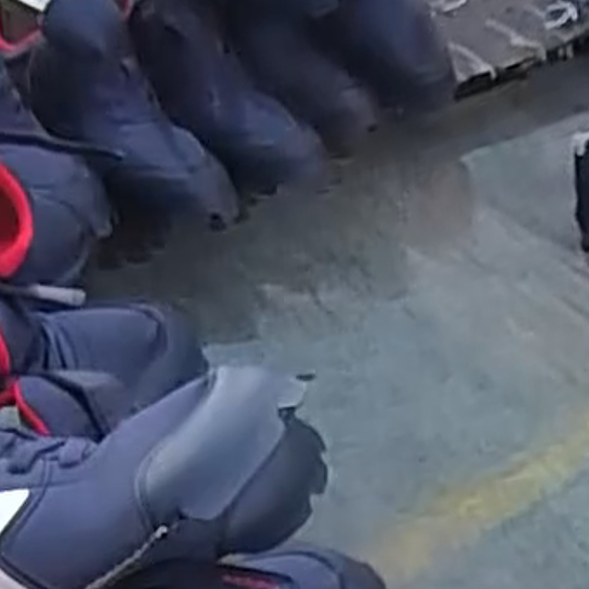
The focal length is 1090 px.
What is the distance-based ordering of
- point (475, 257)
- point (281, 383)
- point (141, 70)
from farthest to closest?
point (475, 257)
point (141, 70)
point (281, 383)

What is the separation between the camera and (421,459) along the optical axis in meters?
0.719

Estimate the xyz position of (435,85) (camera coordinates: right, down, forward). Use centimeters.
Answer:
(10.9, -16.2, 91.8)

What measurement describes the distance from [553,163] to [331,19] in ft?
0.925

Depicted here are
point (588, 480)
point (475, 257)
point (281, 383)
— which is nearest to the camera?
point (281, 383)

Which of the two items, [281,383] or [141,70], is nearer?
[281,383]

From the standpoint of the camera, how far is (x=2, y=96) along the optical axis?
75.2 cm

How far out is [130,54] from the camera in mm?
788

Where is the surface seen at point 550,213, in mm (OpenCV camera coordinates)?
(206, -62, 942)

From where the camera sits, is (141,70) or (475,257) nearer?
(141,70)

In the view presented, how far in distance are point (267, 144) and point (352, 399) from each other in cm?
20.4

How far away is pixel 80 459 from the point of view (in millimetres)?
429

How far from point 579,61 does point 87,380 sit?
0.744m

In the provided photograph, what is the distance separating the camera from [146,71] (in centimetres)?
80.2

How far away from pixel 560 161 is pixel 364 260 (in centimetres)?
22.8

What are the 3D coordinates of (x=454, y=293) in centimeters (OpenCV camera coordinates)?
(12.1, 0.1, 86.7)

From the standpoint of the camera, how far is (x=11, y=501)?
0.409 m

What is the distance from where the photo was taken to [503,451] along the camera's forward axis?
0.730 meters

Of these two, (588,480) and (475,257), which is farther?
(475,257)

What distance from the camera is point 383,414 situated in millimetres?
747

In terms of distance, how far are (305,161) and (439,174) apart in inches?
8.10

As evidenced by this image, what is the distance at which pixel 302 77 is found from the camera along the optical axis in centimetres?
89.6

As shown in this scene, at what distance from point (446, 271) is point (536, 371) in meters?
0.124
